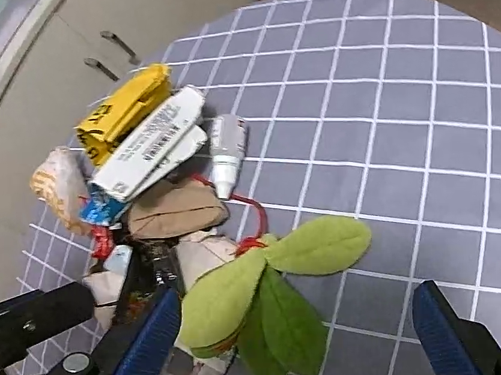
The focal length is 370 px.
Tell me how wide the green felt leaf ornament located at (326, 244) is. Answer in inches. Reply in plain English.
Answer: To grasp the green felt leaf ornament located at (326, 244), the gripper must open about 1.3 in.
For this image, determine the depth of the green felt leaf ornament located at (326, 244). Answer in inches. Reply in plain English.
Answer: Looking through the camera, the green felt leaf ornament located at (326, 244) is about 8.1 in away.
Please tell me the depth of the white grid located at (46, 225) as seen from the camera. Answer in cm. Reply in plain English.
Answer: The estimated depth of the white grid located at (46, 225) from the camera is 33.8 cm.
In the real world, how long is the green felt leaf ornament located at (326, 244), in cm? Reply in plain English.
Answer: Taking its longest dimension, the green felt leaf ornament located at (326, 244) measures about 6.0 cm.
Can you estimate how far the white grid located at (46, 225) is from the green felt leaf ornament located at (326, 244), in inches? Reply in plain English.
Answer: A straight line from the green felt leaf ornament located at (326, 244) to the white grid located at (46, 225) would be 12.6 in long.
